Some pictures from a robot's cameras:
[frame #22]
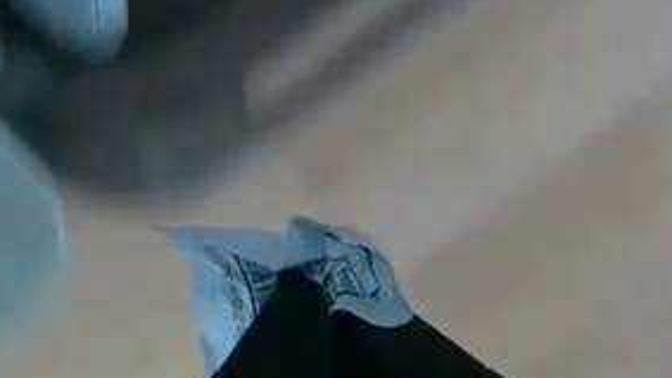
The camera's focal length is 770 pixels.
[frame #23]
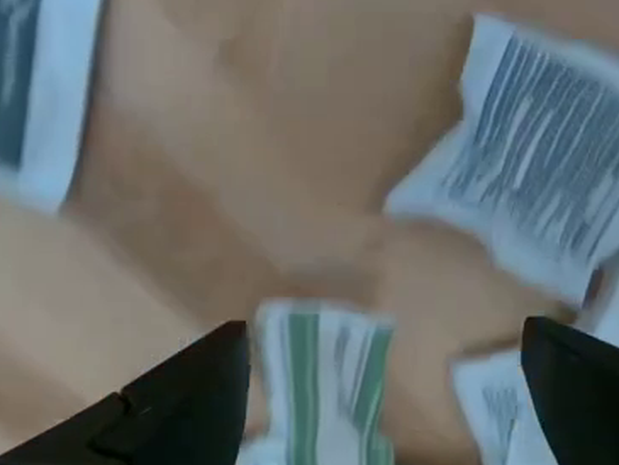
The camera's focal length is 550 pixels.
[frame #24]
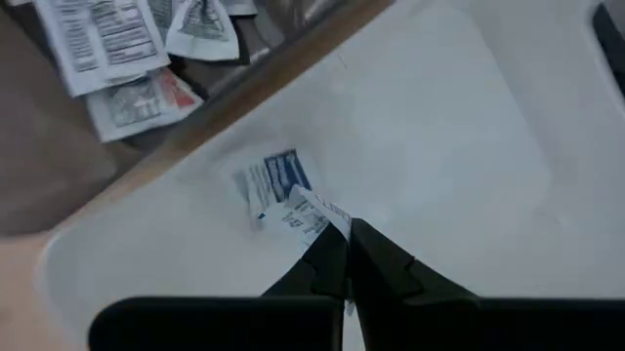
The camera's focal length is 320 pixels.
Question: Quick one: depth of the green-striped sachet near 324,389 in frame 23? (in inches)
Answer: roughly 5.3 in

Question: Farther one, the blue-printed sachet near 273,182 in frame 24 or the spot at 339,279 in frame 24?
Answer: the blue-printed sachet near 273,182 in frame 24

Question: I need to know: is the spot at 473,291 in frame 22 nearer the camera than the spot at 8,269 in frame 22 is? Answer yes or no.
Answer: no

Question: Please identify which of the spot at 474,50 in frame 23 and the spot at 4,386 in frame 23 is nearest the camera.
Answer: the spot at 474,50 in frame 23

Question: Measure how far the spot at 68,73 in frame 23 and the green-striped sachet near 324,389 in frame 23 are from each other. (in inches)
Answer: roughly 3.5 in

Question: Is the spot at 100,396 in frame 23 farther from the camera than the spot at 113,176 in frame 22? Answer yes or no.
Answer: no

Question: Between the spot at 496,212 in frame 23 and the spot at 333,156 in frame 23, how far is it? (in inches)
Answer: roughly 1.4 in

